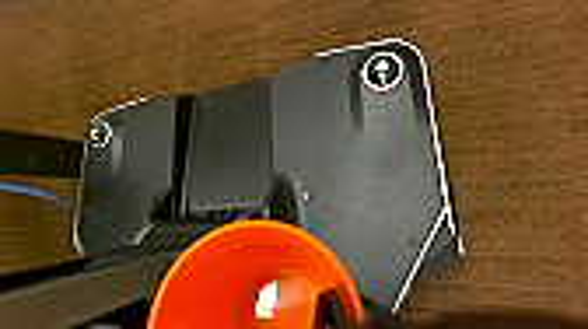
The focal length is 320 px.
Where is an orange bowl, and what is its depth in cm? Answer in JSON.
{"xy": [250, 274], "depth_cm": 16.9}
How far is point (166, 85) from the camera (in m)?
0.704
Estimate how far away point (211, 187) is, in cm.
55.2
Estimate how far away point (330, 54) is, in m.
0.473
